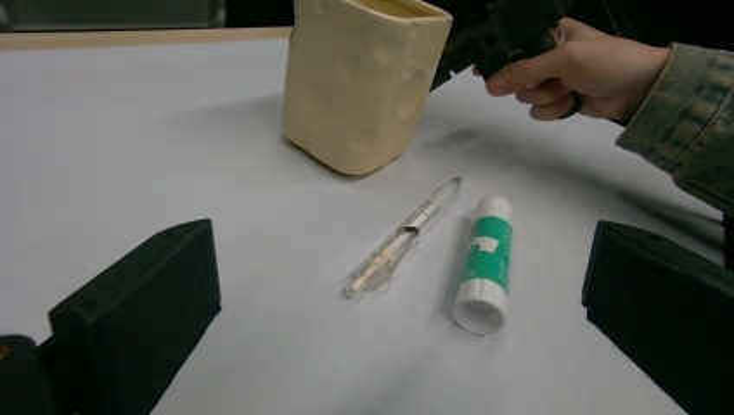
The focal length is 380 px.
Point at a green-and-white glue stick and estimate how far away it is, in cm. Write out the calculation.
Location: (483, 260)
Endpoints: (464, 260), (508, 269)
Size in pixels = √((508 − 464)² + (269 − 260)²) = 45 px
Physical size ≈ 2.3 cm
Distance = focal length × physical size ÷ size in pixels = 380 × 2.3 ÷ 45 = 19.4 cm
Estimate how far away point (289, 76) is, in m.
0.251
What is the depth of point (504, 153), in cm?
37.0
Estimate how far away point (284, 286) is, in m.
0.189
